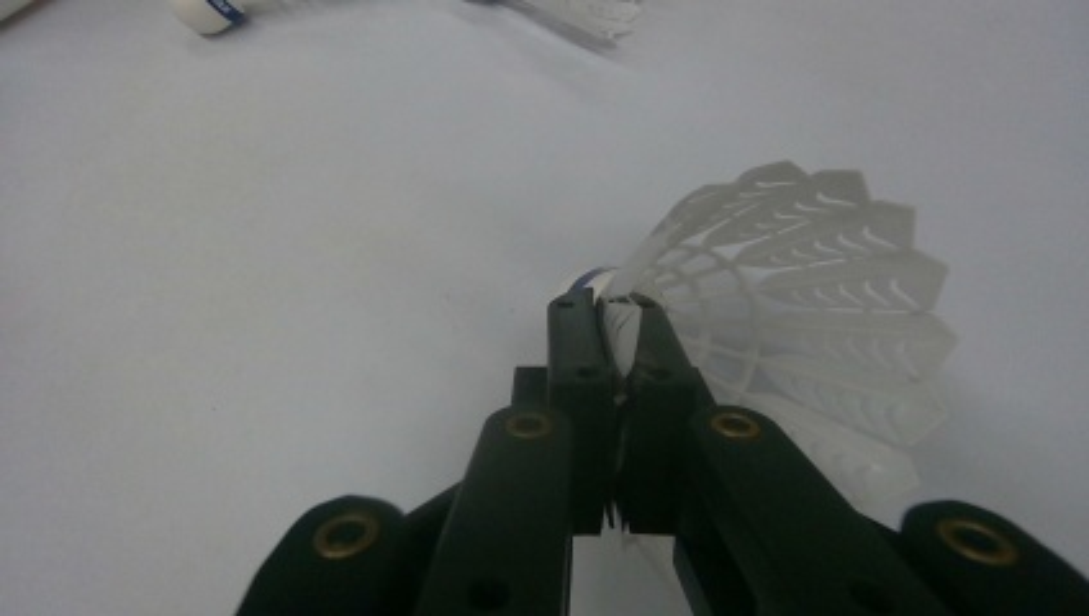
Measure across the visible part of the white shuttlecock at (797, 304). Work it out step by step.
Actual span ≈ 7.3 cm
Endpoints: (659, 226), (931, 381)
Span in the image = √((931 − 659)² + (381 − 226)²) = 313 px
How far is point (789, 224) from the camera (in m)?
0.139
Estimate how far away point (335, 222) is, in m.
0.185
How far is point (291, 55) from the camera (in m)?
0.229
